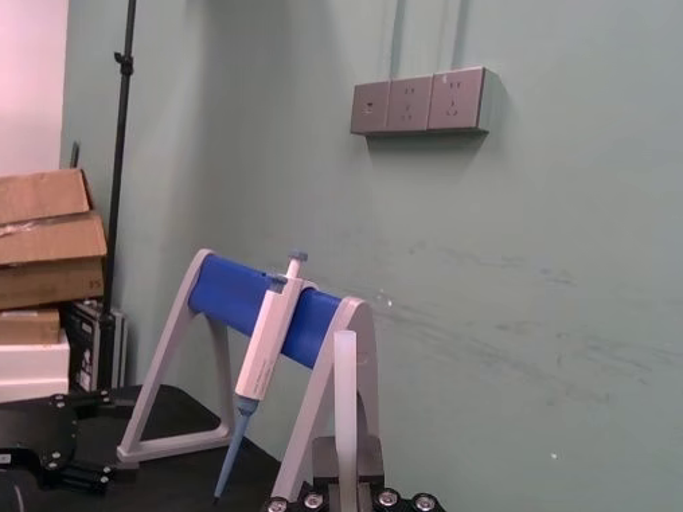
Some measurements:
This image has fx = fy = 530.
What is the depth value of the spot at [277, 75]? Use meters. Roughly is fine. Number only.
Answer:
1.14
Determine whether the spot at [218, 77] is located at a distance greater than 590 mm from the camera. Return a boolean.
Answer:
True
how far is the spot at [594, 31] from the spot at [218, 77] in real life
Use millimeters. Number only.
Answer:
908
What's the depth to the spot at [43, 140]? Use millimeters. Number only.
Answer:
2304
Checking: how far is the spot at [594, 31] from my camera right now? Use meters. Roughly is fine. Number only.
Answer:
0.68
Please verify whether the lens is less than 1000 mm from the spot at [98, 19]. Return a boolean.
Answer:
False
